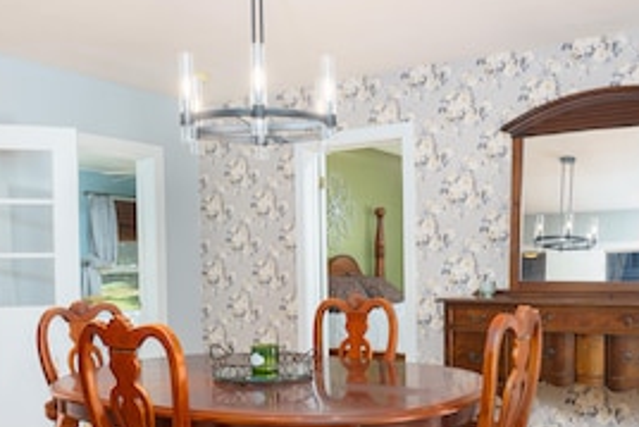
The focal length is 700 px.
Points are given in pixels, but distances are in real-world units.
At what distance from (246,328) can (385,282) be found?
1.66 meters

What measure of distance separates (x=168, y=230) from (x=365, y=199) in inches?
84.4

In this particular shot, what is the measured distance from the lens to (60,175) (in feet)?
13.3

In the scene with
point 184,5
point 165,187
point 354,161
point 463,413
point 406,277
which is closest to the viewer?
point 463,413

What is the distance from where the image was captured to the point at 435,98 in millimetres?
4260

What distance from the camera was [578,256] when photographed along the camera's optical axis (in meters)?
3.64

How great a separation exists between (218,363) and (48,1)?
1961 mm

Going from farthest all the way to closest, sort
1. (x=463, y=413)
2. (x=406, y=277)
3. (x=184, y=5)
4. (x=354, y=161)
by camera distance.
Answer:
1. (x=354, y=161)
2. (x=406, y=277)
3. (x=184, y=5)
4. (x=463, y=413)

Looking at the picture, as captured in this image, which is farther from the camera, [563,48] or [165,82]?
[165,82]

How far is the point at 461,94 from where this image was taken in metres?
4.17

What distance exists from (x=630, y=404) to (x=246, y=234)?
2.78 m

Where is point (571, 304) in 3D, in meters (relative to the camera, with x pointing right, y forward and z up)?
(1.21, 3.22, -0.44)

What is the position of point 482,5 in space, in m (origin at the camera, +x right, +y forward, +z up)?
(0.78, 3.33, 0.95)

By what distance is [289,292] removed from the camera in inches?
190

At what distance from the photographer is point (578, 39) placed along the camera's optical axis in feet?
12.3

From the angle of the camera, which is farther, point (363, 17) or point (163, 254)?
point (163, 254)

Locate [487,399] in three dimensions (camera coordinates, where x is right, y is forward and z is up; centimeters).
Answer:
(41, 165, -46)

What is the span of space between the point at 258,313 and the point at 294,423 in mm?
3315

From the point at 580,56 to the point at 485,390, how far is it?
2.67 m

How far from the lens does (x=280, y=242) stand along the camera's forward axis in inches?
192

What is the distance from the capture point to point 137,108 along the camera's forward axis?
4981 mm

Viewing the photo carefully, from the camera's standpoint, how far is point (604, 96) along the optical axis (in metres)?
3.63
